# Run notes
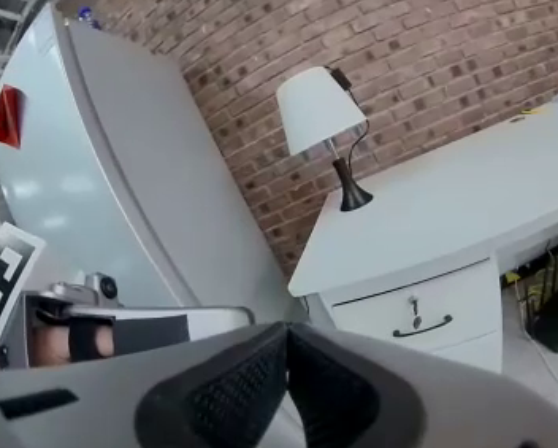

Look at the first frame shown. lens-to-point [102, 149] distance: 15.7 inches.
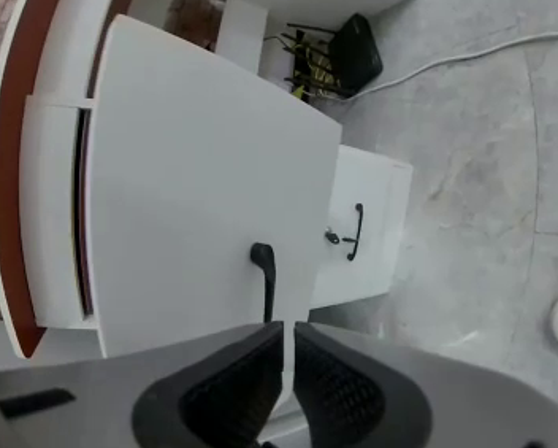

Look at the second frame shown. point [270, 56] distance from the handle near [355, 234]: 32.2 inches.
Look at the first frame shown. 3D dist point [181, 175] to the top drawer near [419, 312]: 25.6 inches.
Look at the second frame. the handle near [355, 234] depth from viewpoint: 18.3 inches.
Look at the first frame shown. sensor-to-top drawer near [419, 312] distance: 15.6 inches.
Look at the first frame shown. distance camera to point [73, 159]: 15.4 inches.
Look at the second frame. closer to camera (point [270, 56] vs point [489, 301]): Point [489, 301].
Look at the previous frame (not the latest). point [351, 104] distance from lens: 20.2 inches.
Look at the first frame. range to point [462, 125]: 28.7 inches.
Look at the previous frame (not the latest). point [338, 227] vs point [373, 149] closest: Point [338, 227].
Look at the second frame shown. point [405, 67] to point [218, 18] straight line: 31.3 inches.
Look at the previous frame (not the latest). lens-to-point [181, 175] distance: 24.8 inches.
